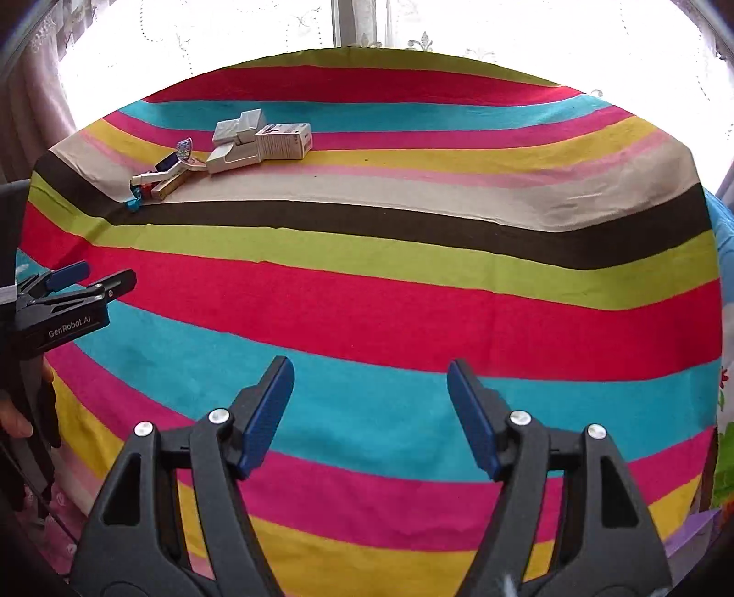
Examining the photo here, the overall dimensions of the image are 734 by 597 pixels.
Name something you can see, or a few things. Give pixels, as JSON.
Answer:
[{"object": "cartoon-print cloth", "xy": [724, 413]}]

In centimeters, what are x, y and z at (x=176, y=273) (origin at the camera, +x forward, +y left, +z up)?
(21.0, 17.4, 1.1)

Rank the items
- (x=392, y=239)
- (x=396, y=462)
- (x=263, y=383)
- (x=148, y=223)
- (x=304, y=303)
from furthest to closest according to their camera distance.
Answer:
(x=148, y=223), (x=392, y=239), (x=304, y=303), (x=396, y=462), (x=263, y=383)

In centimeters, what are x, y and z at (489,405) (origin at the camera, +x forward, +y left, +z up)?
(8.0, -3.8, -3.8)

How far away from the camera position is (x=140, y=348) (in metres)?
0.162

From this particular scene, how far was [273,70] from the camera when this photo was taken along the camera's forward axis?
345 millimetres

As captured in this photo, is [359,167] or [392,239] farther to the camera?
[359,167]

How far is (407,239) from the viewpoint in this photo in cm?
22.9

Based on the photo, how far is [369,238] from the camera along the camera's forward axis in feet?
0.756

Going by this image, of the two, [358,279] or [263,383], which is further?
[358,279]

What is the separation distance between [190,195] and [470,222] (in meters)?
0.334

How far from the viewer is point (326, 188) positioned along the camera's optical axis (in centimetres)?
28.2

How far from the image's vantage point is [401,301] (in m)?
0.190

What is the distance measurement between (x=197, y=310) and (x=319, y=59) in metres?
0.414

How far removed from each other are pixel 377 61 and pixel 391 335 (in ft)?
1.368

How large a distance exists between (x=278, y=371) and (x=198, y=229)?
8.87 inches

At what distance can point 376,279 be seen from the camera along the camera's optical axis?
202 mm

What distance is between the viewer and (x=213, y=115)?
0.365m
